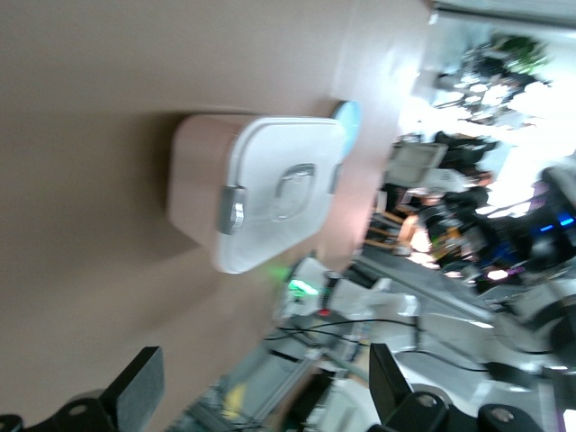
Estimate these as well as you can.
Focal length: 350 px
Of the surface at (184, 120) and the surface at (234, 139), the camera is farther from the surface at (184, 120).
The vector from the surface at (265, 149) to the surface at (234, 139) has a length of 5 centimeters.
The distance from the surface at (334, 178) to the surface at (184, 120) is 32 centimeters.
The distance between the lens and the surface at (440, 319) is 85 centimeters.
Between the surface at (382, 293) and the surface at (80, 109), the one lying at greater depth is the surface at (382, 293).
